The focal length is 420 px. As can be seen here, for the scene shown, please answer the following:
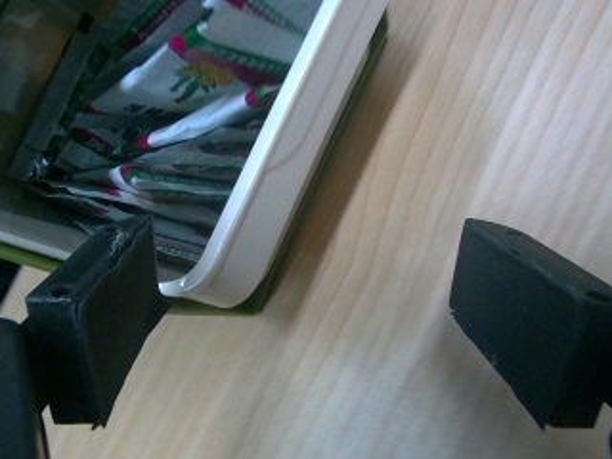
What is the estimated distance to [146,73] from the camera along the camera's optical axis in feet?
0.44

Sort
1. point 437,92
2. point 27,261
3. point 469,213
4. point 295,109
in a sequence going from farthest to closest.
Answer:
1. point 437,92
2. point 469,213
3. point 295,109
4. point 27,261

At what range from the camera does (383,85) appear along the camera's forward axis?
180 millimetres

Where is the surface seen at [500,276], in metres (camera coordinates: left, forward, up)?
(-0.039, 0.087, -0.009)

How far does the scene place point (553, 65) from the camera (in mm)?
138

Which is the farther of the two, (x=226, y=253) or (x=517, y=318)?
(x=226, y=253)

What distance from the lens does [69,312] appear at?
0.195 ft

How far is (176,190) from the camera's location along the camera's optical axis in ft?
0.45

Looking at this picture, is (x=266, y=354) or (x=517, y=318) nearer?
(x=517, y=318)

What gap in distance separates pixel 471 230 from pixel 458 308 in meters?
0.02

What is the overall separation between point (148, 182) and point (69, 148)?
0.06 metres

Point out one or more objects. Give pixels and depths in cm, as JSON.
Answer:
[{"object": "white drawer", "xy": [245, 278], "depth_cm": 12.0}, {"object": "sachets", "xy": [178, 106], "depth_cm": 14.3}]

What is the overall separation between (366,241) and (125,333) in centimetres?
10.0

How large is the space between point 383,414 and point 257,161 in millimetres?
87

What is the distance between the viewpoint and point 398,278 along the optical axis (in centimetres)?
14.5

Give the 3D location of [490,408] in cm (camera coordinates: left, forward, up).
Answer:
(-4.9, 11.5, -4.8)

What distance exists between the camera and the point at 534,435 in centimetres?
10.8

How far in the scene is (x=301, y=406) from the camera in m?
0.15
